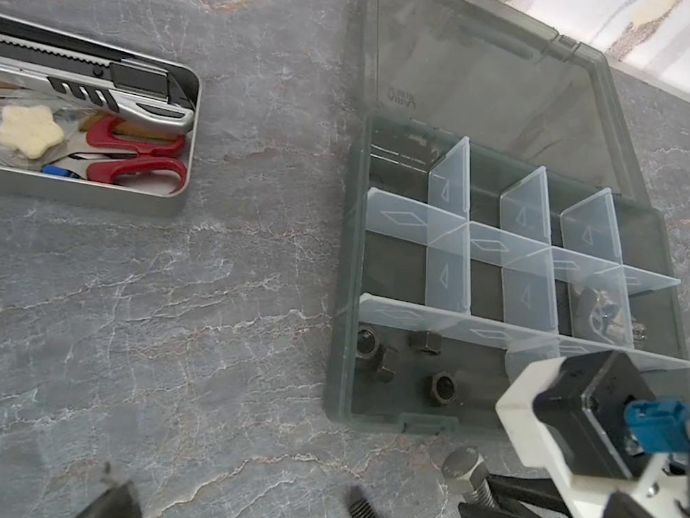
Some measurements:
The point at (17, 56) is 22 mm above the tabletop.
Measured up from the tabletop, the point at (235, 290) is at 0 mm.
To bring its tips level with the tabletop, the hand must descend 191 mm.
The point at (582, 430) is 169 mm above the tabletop.
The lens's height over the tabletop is 289 mm.
